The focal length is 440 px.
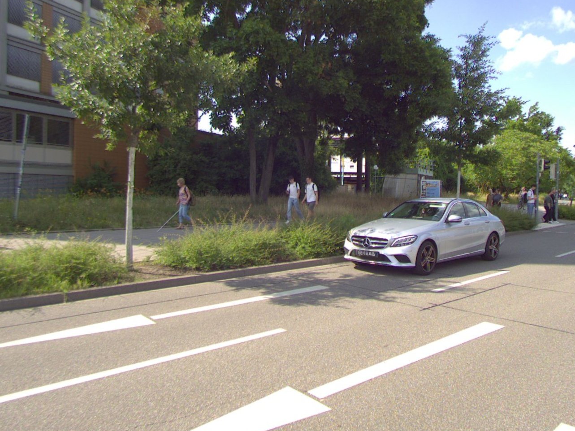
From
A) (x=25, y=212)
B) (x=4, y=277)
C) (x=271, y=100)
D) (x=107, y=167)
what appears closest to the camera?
(x=4, y=277)

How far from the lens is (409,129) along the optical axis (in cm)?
2327

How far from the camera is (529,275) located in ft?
26.8

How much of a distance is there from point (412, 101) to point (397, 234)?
1223cm

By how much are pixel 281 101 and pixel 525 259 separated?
988 centimetres

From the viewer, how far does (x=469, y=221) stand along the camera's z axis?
9.37m

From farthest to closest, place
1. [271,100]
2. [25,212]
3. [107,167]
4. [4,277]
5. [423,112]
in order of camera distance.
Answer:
[107,167] → [423,112] → [271,100] → [25,212] → [4,277]

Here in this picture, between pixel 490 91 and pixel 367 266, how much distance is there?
9126 mm

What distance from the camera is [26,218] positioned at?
12.8 m

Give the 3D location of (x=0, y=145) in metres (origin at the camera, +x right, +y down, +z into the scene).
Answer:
(-12.98, -3.08, 20.74)

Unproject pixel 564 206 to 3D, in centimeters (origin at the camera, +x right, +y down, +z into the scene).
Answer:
(1696, -50, 2639)

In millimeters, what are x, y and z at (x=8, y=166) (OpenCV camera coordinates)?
(-12767, -2192, 21005)

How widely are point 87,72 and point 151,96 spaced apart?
3.98 ft

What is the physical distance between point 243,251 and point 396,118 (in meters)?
17.0

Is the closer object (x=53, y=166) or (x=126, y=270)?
(x=126, y=270)

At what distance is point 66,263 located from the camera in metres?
6.93

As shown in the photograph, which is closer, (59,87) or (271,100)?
(59,87)

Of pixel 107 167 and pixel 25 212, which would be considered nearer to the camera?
pixel 25 212

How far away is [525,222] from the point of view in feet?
58.0

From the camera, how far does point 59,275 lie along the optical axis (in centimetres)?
683

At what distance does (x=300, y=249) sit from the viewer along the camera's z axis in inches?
387

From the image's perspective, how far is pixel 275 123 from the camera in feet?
60.1

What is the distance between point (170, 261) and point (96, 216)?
7307 millimetres
